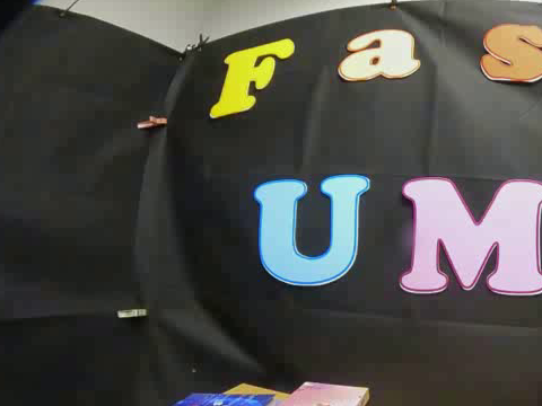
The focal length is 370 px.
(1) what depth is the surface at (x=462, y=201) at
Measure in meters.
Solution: about 0.790 metres
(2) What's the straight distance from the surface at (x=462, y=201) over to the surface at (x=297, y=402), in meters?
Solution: about 0.642 metres
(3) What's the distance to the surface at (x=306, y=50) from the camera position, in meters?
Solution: about 1.160 metres
